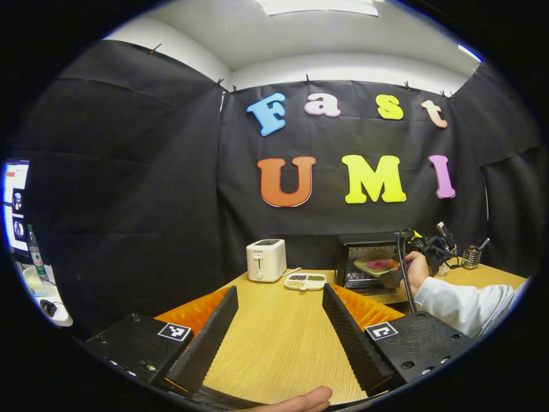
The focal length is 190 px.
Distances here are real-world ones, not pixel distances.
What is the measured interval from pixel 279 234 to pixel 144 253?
0.640 meters

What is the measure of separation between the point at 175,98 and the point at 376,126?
109.1cm

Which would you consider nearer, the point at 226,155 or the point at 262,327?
the point at 262,327

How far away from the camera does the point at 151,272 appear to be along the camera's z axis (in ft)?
1.961

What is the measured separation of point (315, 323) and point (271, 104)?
122.9 cm

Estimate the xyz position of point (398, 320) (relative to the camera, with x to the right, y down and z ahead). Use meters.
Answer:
(0.064, 0.068, 0.060)

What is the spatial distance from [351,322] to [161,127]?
918mm

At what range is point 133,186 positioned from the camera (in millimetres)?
564

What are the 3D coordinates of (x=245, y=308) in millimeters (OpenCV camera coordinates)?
(-83, 319, 426)

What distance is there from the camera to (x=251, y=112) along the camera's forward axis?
999 millimetres

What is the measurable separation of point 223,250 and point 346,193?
0.735m

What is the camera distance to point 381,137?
82.6cm

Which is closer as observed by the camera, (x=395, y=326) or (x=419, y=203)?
(x=395, y=326)

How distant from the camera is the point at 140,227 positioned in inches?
23.02

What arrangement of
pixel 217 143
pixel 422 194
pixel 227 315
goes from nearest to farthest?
1. pixel 227 315
2. pixel 422 194
3. pixel 217 143

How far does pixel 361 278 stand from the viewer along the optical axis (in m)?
0.494

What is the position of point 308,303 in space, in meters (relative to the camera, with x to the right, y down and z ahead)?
(0.095, 0.316, 0.448)

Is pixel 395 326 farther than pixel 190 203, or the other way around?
pixel 190 203

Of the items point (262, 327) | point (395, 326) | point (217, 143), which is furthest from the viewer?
point (217, 143)

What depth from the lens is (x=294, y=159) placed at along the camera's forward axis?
91.6cm

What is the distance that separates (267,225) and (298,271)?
299mm

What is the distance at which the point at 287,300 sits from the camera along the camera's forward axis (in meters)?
0.477

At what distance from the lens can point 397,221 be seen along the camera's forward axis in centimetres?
76.3
